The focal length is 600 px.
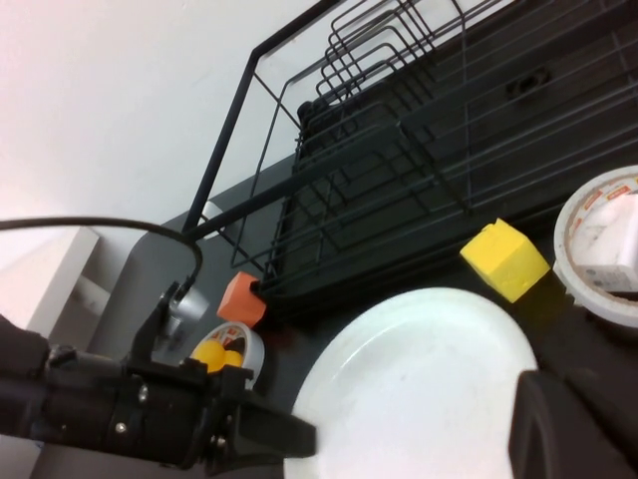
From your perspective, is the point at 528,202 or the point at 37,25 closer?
the point at 528,202

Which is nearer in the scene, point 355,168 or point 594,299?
point 594,299

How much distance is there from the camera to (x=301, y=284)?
22.10 inches

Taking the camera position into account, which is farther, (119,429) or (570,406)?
(119,429)

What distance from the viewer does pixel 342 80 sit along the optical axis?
697mm

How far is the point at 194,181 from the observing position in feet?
2.940

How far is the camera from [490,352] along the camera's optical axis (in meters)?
0.377

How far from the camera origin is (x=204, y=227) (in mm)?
477

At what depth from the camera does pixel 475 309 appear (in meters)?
0.392

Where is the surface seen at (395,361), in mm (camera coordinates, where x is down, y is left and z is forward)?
(78, -56, 433)

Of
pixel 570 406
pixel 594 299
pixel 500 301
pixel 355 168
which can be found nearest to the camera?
pixel 570 406

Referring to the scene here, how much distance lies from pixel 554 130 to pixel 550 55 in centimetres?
14.2

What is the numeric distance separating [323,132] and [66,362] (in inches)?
16.77

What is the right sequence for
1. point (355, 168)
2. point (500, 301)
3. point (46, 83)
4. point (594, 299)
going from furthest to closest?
point (46, 83) → point (355, 168) → point (500, 301) → point (594, 299)

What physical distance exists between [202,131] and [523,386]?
0.770 meters

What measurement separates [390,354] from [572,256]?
14.3cm

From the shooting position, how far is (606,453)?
8.7cm

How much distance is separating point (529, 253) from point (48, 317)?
770 mm

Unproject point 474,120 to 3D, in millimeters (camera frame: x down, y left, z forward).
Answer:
(-117, -139, 534)

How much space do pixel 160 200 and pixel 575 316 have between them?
0.698 meters

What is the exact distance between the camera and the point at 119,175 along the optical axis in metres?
0.904

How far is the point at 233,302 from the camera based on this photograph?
0.580m

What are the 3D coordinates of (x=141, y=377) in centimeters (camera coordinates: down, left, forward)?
(7.6, 10.7, 37.0)
